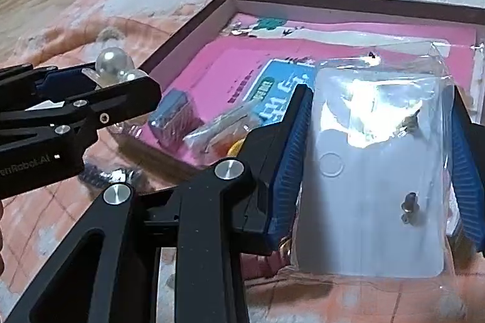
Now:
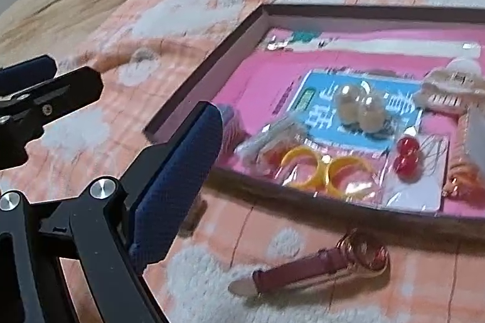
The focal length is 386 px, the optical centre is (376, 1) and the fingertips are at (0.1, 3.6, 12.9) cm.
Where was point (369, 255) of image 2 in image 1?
[311, 260]
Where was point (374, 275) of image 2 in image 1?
[316, 282]
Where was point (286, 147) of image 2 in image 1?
[235, 139]
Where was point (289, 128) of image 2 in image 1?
[242, 119]
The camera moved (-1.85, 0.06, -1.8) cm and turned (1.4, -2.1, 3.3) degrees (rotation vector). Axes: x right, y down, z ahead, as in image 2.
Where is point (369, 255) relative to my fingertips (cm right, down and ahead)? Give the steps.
In image 1: (311, 260)
Lens distortion: too large to triangulate
Depth by eye ≈ 20.1 cm
Right of the camera ≈ -0.4 cm
Down from the camera ≈ 15.7 cm
From the fingertips = (right, down, depth) − fingertips = (-0.4, 15.7, 20.1) − (0.1, 3.6, 12.9) = (-0.5, 12.1, 7.2) cm
Between the fingers? no
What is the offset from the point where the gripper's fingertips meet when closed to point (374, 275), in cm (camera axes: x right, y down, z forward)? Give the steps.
In image 1: (316, 282)
Lens distortion: too large to triangulate
Depth by eye ≈ 19.1 cm
Right of the camera ≈ -0.1 cm
Down from the camera ≈ 16.7 cm
From the fingertips = (right, down, depth) − fingertips = (-0.1, 16.7, 19.1) − (0.1, 3.6, 12.9) = (-0.2, 13.1, 6.2) cm
Between the fingers? no
